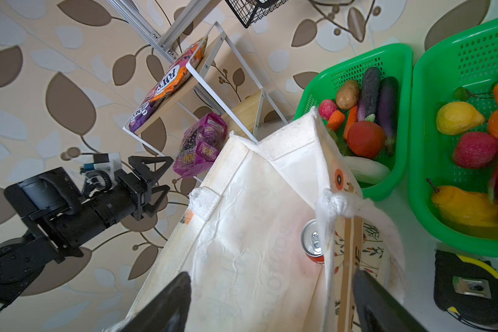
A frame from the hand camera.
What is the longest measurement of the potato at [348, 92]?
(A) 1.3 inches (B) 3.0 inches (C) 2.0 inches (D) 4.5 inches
B
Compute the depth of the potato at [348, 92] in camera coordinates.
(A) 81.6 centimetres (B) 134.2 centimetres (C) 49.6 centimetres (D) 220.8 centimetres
C
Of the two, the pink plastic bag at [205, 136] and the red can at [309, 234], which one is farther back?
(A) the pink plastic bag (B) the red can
A
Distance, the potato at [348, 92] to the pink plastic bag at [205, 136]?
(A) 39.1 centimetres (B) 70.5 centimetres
A
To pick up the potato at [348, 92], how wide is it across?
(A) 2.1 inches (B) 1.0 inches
A
